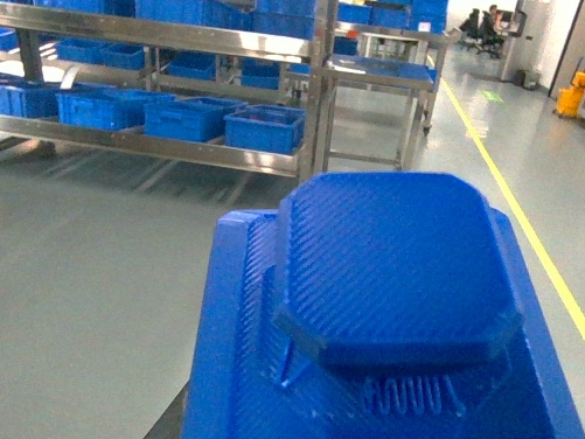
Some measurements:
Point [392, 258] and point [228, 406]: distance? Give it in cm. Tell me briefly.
roughly 3.0 centimeters
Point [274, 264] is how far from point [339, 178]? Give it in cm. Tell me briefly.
About 1.7 centimeters, straight-line.
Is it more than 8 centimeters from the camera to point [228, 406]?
no
